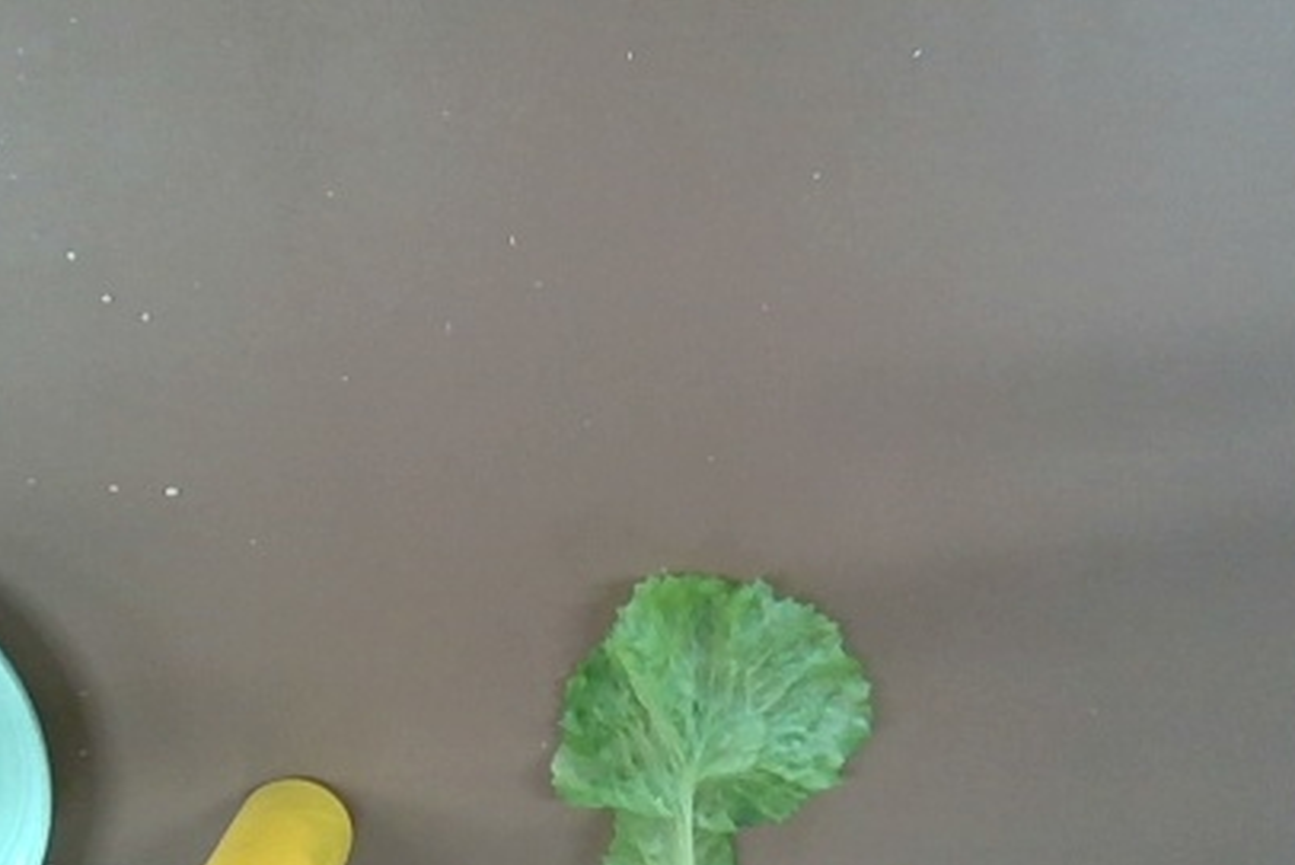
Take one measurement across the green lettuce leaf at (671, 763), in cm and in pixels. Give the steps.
Physical size ≈ 9.4 cm
Edge pixels: (566, 706), (773, 819)
Size in the image = √((773 − 566)² + (819 − 706)²) = 236 px
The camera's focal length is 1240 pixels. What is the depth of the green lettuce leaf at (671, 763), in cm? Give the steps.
Depth = focal length × physical size ÷ size in the image = 1240 × 9.4 ÷ 236 = 49.4 cm
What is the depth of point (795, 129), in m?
0.44
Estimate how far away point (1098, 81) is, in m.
0.44
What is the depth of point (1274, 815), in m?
0.49
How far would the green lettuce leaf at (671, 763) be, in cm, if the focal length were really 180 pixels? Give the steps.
Depth = focal length × physical size ÷ size in the image = 180 × 9.4 ÷ 236 = 7.2 cm
